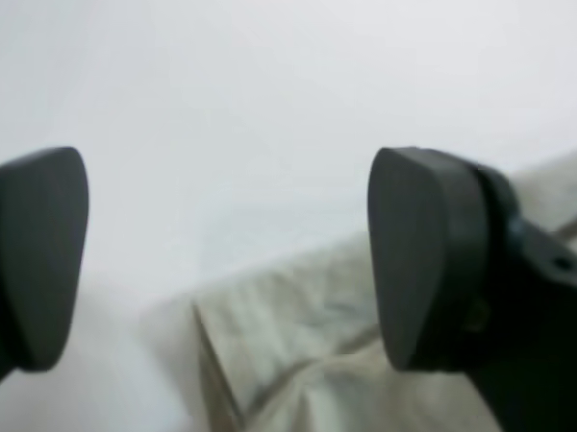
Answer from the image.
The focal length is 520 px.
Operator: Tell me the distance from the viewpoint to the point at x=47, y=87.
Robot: Estimated at 262 mm.
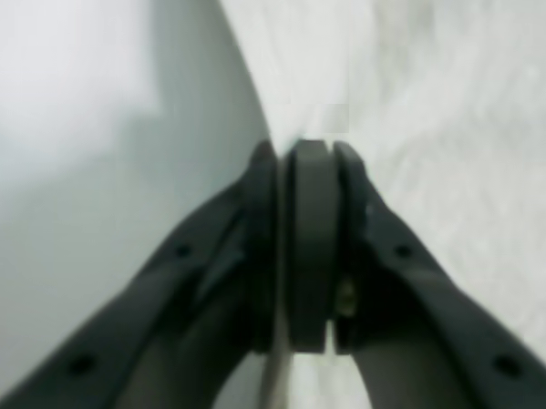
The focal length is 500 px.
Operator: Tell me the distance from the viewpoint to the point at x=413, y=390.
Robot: Estimated at 76 mm.
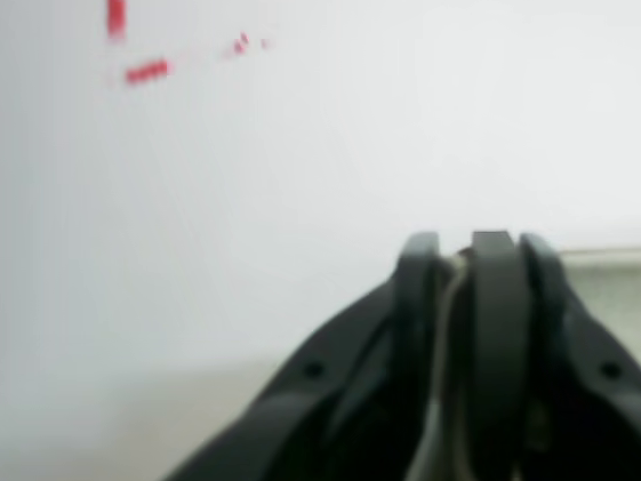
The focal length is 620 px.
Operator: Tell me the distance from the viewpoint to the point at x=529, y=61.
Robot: Estimated at 204 mm.
